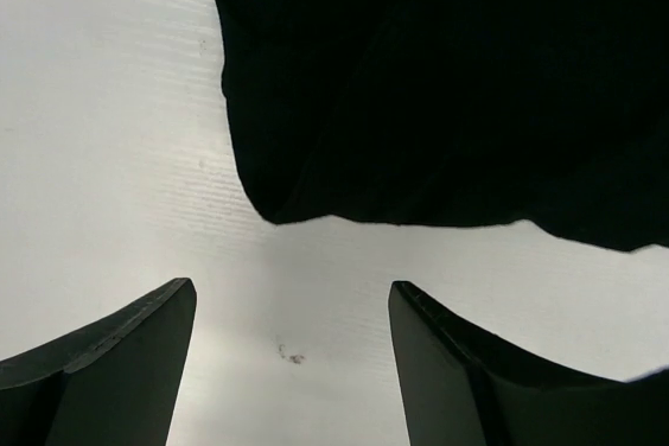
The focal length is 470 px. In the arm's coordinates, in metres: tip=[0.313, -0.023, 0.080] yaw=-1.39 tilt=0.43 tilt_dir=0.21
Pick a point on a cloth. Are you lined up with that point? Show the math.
Cloth: pixel (409, 84)
Going straight down, the gripper lands at: (295, 224)
Gap right in the picture ≈ 0.041 m
Gap up in the picture ≈ 0.059 m
Picture right, in the arm's axes = (cos(yaw), sin(yaw)) = (cos(-1.39), sin(-1.39)) = (0.180, -0.984)
Picture up, in the arm's axes = (-sin(yaw), cos(yaw)) = (0.984, 0.180)
Move = gap right × picture right + gap up × picture up = 0.041 × (0.180, -0.984) + 0.059 × (0.984, 0.180) = (0.065, -0.030) m
Target = tip + move = (0.313, -0.023) + (0.065, -0.030) = (0.378, -0.053) m
Distance to move = √(0.065² + (-0.030)²) = 0.072 m
Lined up (within 0.02 m)? 0.072 ≥ 0.02, so no
